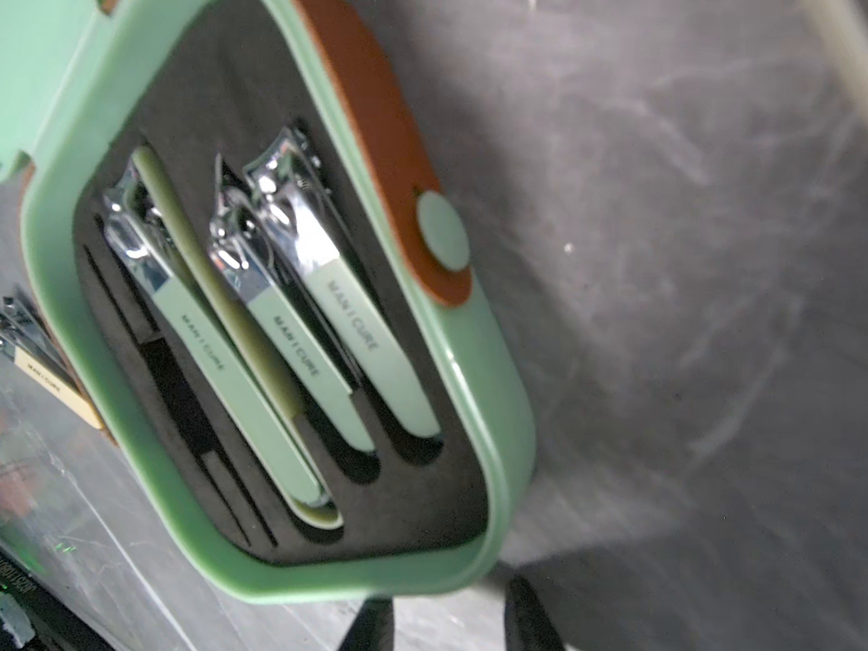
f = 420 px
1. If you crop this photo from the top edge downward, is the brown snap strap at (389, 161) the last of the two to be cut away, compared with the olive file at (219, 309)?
no
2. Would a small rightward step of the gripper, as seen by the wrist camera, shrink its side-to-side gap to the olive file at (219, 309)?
no
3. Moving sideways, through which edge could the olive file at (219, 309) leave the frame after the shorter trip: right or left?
left
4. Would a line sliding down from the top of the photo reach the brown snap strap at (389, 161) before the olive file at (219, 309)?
yes
